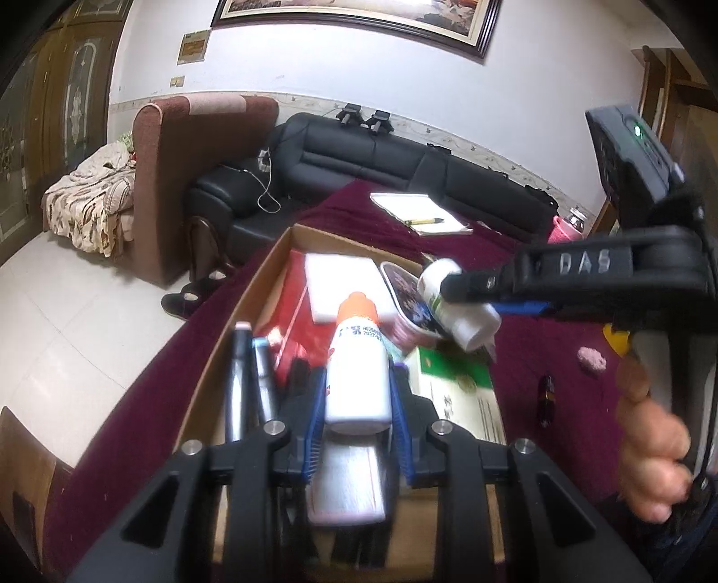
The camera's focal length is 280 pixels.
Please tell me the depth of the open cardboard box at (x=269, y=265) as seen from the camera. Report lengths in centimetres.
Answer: Around 24.6cm.
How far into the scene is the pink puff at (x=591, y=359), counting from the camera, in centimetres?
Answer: Around 30.6cm.
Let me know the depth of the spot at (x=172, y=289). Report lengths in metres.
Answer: Around 1.222m.
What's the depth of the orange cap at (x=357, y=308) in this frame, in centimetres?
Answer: Around 13.2cm.
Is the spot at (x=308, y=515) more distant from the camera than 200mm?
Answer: No.
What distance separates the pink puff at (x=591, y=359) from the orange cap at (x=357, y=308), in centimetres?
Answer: Around 41.0cm.
